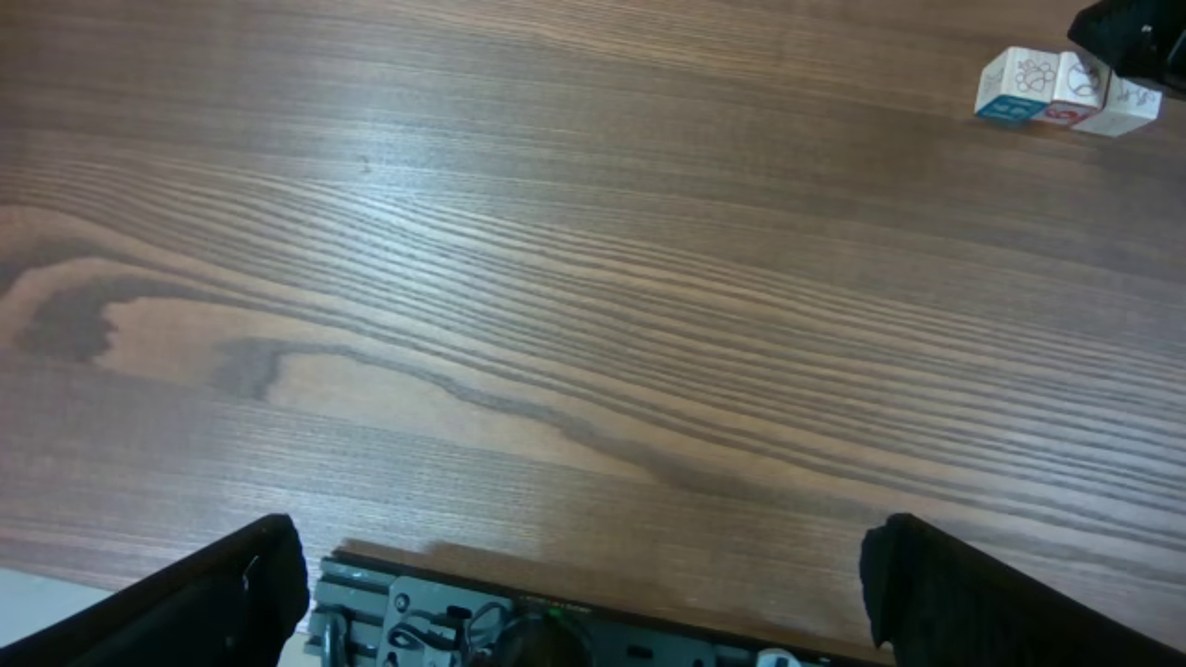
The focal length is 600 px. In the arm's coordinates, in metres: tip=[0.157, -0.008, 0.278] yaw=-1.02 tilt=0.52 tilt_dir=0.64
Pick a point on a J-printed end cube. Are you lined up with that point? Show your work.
J-printed end cube: at (1125, 112)
Spot straight below the gripper: (615, 416)
Offset right in the image ≈ 0.301 m
Offset up in the image ≈ 0.184 m
Image right, in the arm's axes = (cos(yaw), sin(yaw)) = (cos(-1.02), sin(-1.02)) = (0.523, -0.852)
Image up, in the arm's axes = (-sin(yaw), cos(yaw)) = (0.852, 0.523)
Move = offset right × image right + offset up × image up = 0.301 × (0.523, -0.852) + 0.184 × (0.852, 0.523) = (0.314, -0.160) m
Target = tip + move = (0.157, -0.008) + (0.314, -0.160) = (0.471, -0.168) m
Distance to move = √(0.314² + (-0.160)²) = 0.352 m
Lined up (within 0.02 m)? 0.352 ≥ 0.02, so no
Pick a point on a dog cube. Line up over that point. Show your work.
Dog cube: at (1020, 76)
Spot straight below the gripper: (615, 416)
Offset right in the image ≈ 0.242 m
Offset up in the image ≈ 0.207 m
Image right, in the arm's axes = (cos(yaw), sin(yaw)) = (cos(-1.02), sin(-1.02)) = (0.523, -0.852)
Image up, in the arm's axes = (-sin(yaw), cos(yaw)) = (0.852, 0.523)
Move = offset right × image right + offset up × image up = 0.242 × (0.523, -0.852) + 0.207 × (0.852, 0.523) = (0.303, -0.098) m
Target = tip + move = (0.157, -0.008) + (0.303, -0.098) = (0.460, -0.106) m
Distance to move = √(0.303² + (-0.098)²) = 0.318 m
Lined up already (within 0.02 m)? 0.318 ≥ 0.02, so no
